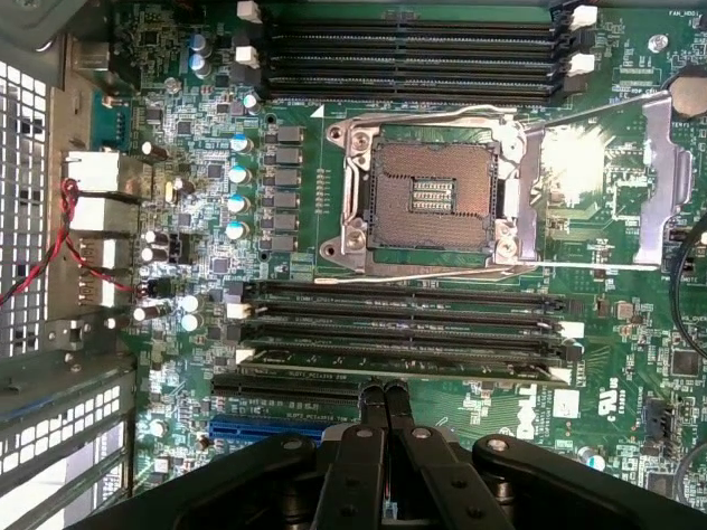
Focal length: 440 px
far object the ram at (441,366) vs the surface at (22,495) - the ram at (441,366)
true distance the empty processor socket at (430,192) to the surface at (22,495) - 19.9 centimetres
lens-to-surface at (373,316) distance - 20.6 centimetres
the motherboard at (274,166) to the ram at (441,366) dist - 12.3 centimetres
